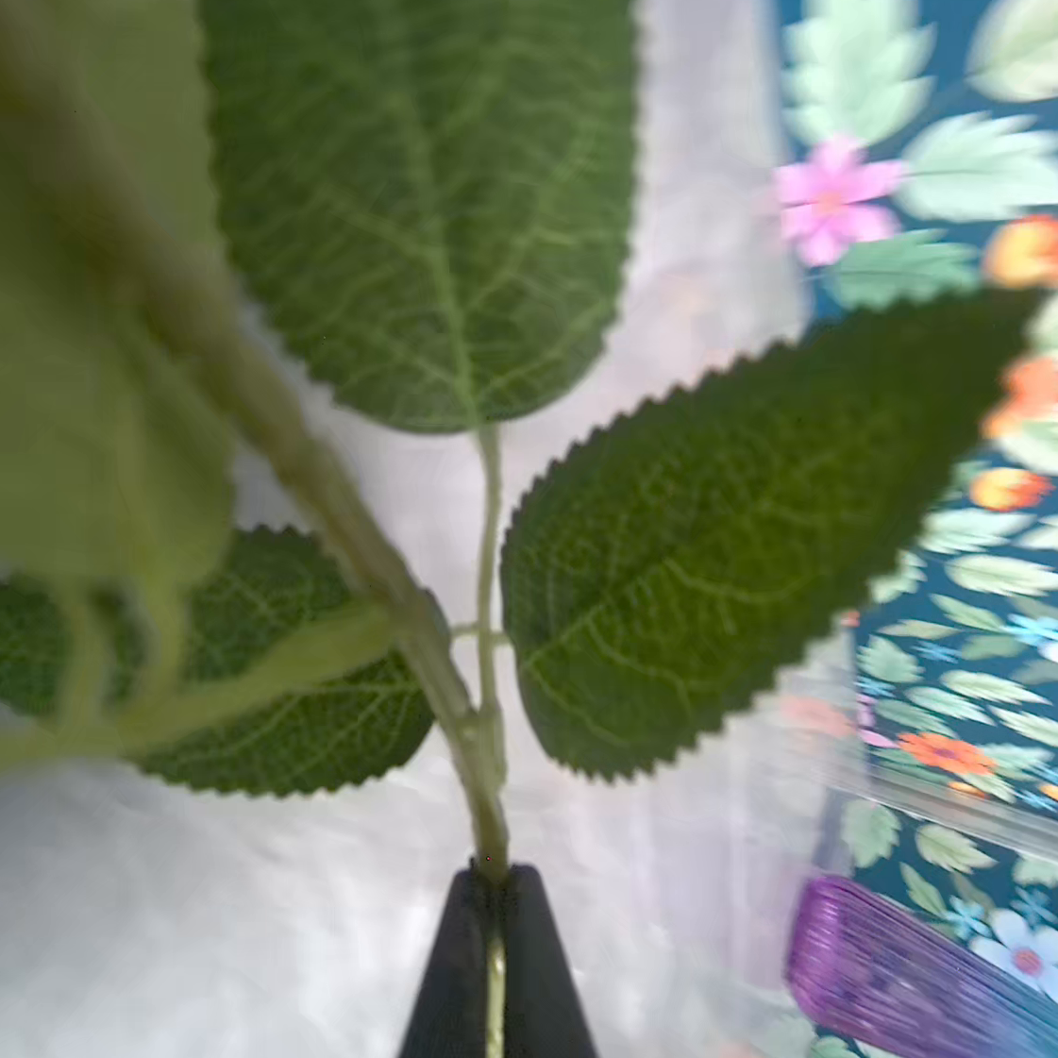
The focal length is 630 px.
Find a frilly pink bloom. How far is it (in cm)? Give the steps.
Position in the image: (831, 189)
Endpoints: (817, 146), (862, 242)
Size in the image = sqrt((862 - 817)^2 + (242 - 146)^2) = 106 px
Physical size ≈ 5.1 cm
Distance = focal length * physical size / size in the image = 630 * 5.1 / 106 = 30.3 cm
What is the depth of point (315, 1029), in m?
0.13
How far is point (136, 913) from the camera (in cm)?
9.9
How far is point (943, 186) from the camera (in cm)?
28.9
